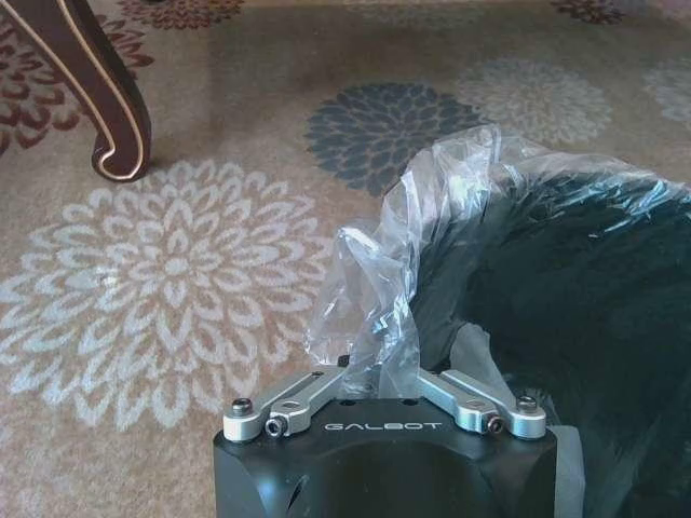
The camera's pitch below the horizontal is 52 deg.
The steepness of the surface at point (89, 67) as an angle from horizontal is 90 deg.
